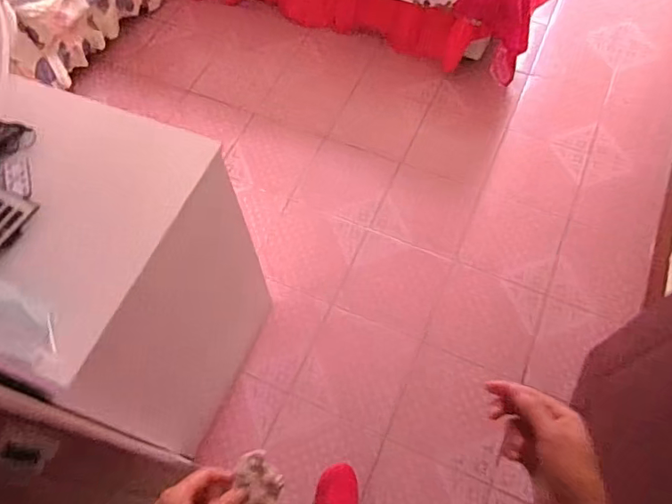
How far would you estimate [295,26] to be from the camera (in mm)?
2482

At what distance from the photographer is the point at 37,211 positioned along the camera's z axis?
917 millimetres

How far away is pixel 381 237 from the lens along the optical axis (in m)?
1.800

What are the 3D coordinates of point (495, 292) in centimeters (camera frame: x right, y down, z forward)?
(52.5, 13.2, 172.7)

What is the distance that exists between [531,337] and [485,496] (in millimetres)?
506

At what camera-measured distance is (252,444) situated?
59.52 inches

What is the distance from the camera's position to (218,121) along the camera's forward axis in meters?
2.082

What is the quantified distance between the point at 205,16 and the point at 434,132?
4.223ft

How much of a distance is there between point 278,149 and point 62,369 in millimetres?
1378

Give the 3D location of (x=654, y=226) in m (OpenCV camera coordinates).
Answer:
(1.121, -0.091, 1.848)

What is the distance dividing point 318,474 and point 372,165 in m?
1.086

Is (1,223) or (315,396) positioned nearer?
(1,223)

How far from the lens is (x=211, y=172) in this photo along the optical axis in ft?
3.363

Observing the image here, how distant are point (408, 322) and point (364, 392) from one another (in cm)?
26.4

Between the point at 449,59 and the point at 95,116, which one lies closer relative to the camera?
the point at 95,116

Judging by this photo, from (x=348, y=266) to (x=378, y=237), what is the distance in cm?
14.6

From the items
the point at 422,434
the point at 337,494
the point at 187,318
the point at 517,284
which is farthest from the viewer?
the point at 517,284

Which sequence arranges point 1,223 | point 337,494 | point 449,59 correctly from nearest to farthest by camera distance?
point 1,223 < point 337,494 < point 449,59

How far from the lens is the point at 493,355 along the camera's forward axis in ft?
5.371

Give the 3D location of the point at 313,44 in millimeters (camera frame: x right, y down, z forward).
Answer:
(-100, -941, 2377)

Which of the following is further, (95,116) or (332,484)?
(332,484)

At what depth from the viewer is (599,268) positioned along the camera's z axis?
1.832 m

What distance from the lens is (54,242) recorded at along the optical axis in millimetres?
887
